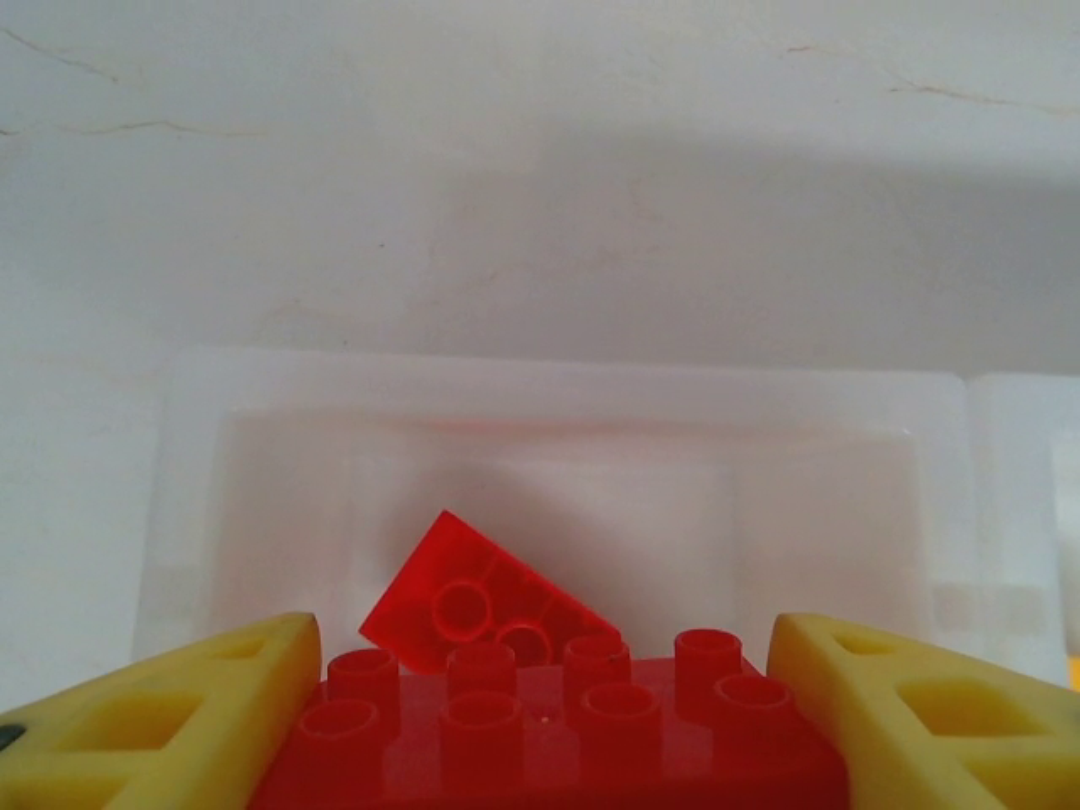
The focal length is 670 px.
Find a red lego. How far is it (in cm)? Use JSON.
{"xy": [604, 729], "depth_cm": 7.3}
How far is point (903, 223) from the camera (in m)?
0.189
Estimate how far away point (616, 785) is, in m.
0.069
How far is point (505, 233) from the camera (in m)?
0.183
